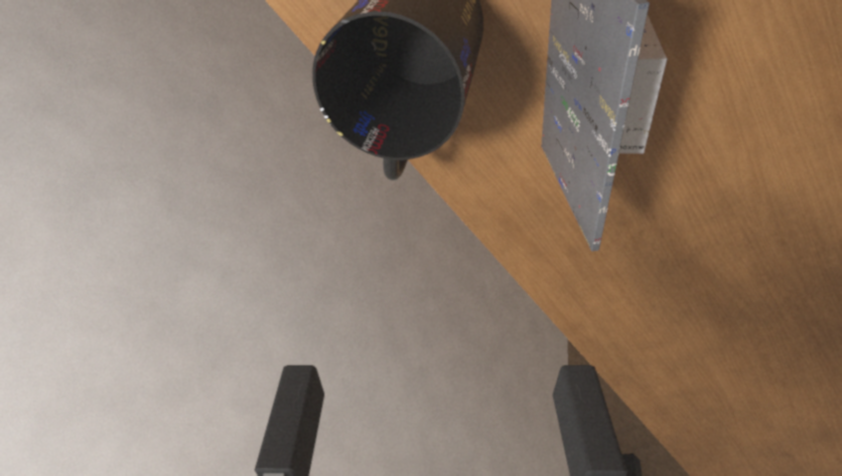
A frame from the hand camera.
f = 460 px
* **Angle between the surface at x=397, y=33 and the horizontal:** 0 deg
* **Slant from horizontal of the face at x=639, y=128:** 0 deg
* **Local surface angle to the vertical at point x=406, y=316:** 0 deg
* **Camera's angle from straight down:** 45 deg
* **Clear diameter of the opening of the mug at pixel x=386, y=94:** 0.078 m
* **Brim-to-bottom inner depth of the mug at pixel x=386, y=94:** 0.094 m
